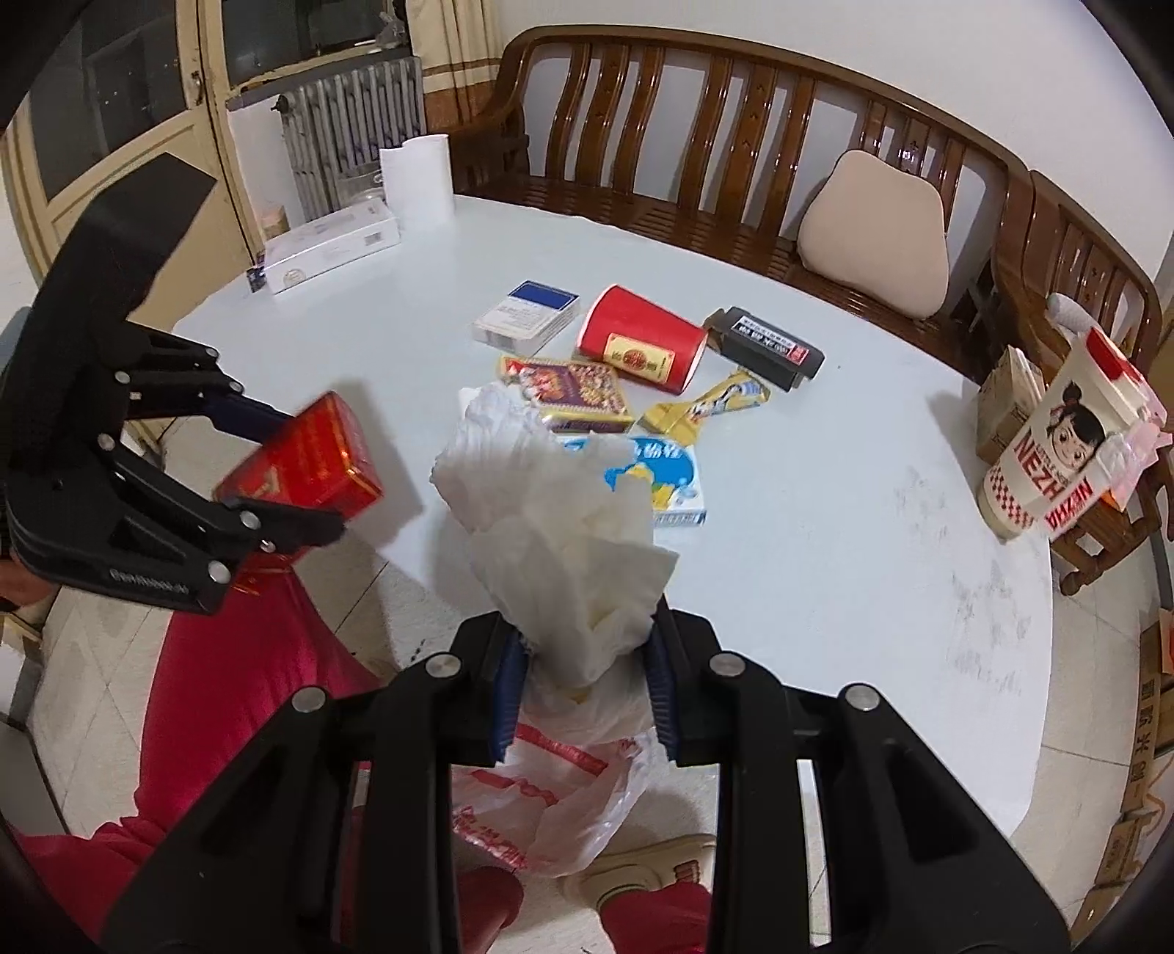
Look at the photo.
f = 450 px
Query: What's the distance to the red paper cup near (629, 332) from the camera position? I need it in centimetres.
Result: It's about 31.8 cm away.
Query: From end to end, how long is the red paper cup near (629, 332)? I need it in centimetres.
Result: Approximately 8.9 cm.
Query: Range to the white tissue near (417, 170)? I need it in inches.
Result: It's roughly 18.5 in from the lens.
